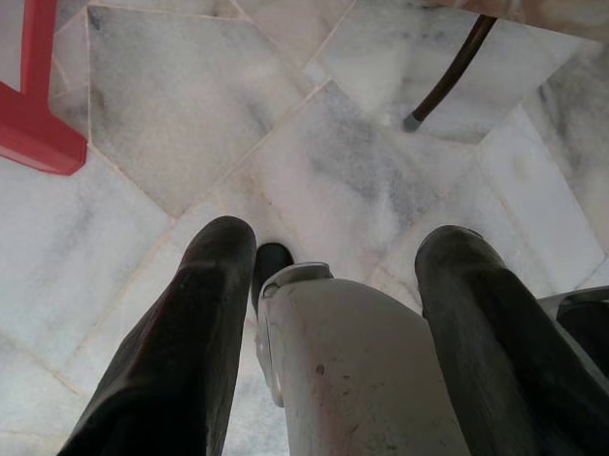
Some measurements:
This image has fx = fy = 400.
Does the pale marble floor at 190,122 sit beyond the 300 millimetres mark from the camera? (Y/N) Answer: Y
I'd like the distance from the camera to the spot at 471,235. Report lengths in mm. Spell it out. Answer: ninety-six millimetres
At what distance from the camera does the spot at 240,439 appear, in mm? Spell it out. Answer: six hundred nineteen millimetres
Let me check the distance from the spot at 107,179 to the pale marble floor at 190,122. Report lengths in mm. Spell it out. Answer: one hundred fifty-one millimetres
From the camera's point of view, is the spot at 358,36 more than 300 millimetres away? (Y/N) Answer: Y
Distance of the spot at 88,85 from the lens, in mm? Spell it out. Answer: five hundred ninety-one millimetres
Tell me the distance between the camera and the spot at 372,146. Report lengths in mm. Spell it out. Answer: six hundred forty-two millimetres
